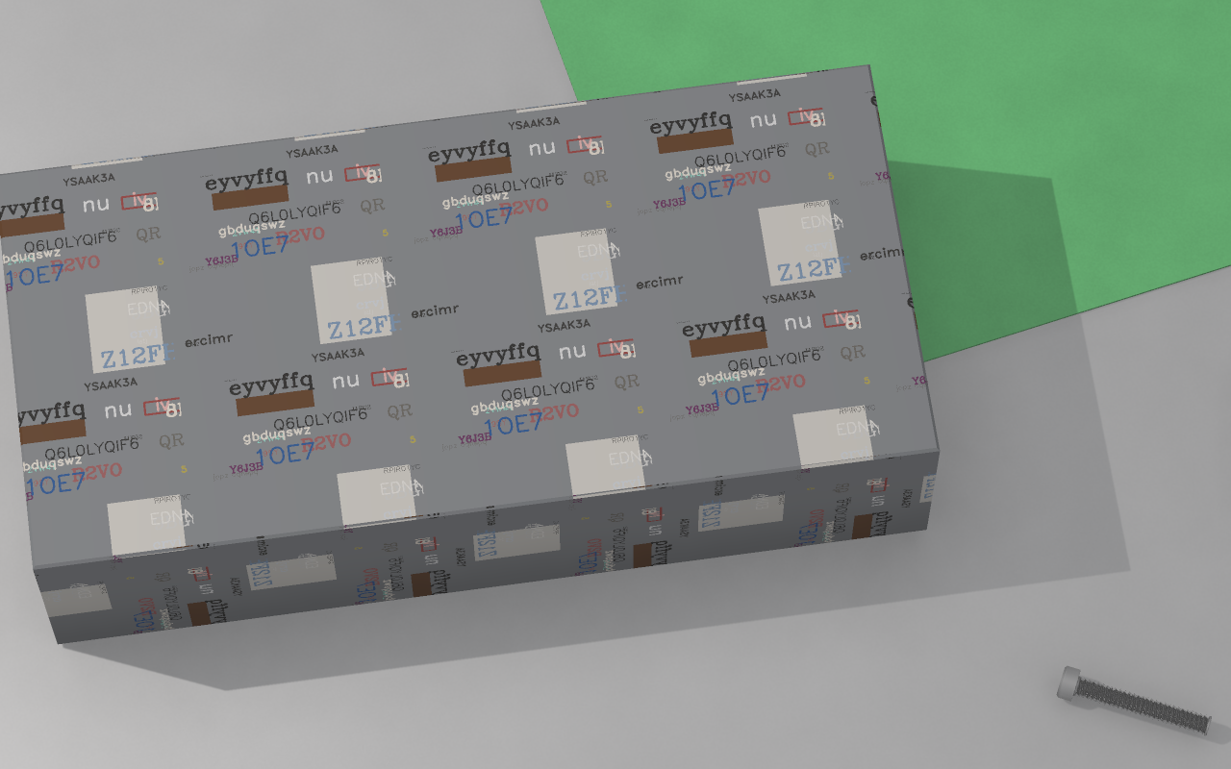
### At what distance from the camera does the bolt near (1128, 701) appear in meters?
Close to 1.30 meters.

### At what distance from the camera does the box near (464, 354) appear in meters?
Close to 1.28 meters.

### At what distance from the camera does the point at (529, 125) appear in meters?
Close to 1.31 meters.

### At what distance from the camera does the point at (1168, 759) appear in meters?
Close to 1.30 meters.

